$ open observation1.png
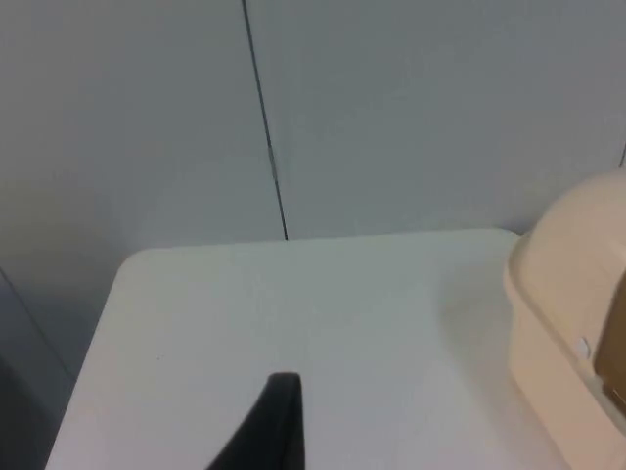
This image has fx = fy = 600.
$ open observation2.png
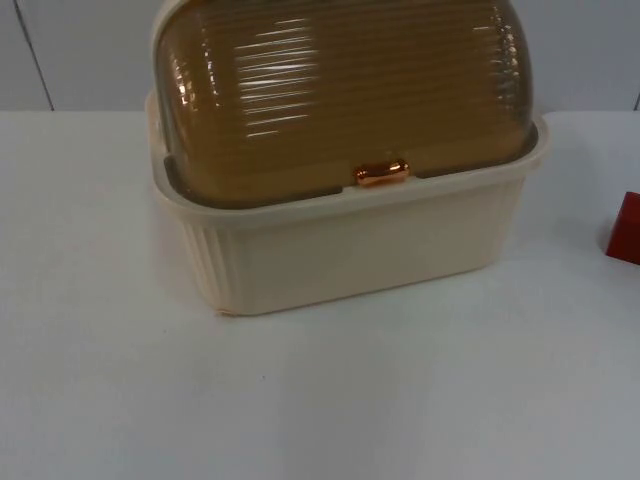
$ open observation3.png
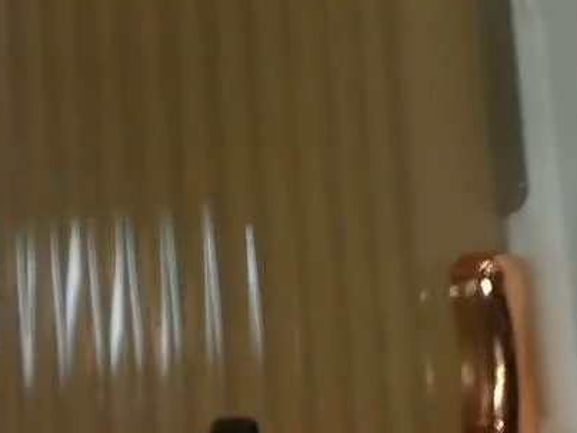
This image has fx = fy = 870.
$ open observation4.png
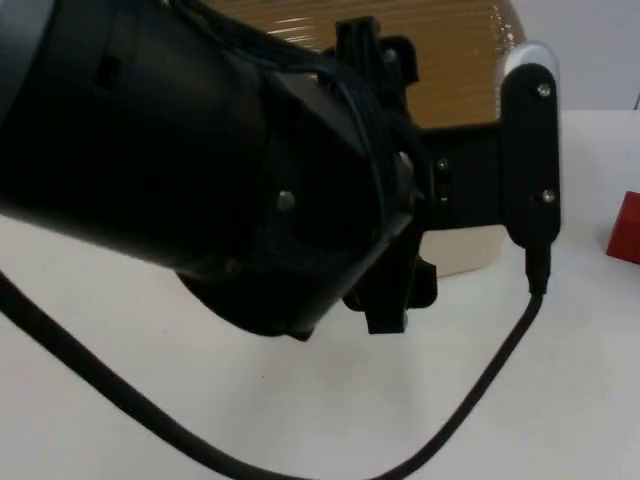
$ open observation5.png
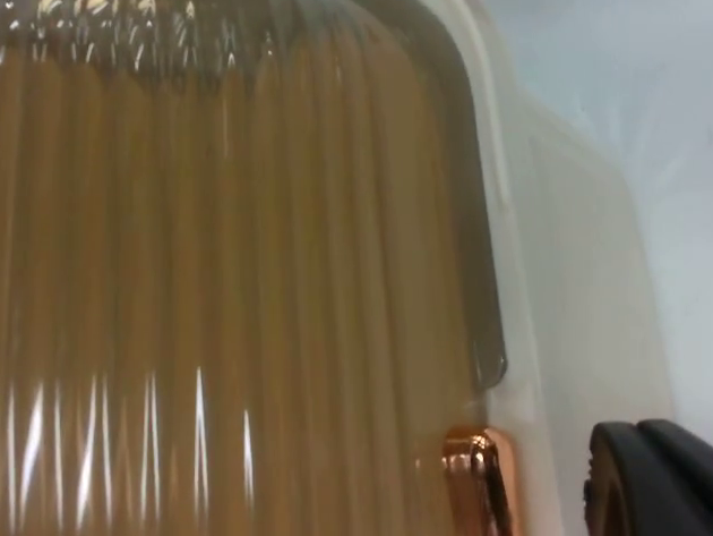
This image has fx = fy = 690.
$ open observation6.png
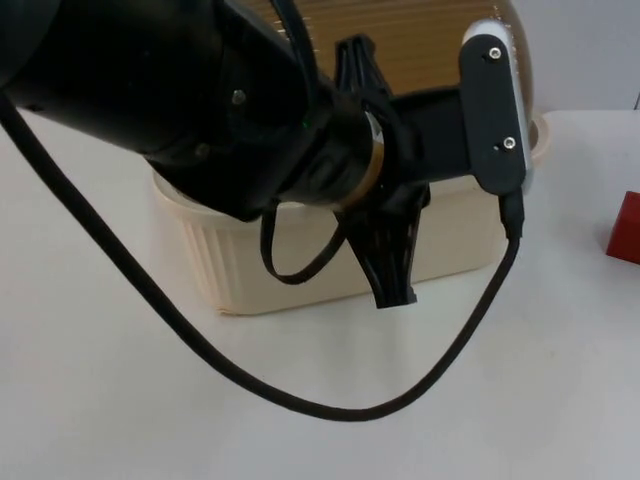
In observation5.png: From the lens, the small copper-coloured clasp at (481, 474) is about 16.1 cm away.
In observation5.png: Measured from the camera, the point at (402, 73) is 19.5 cm away.
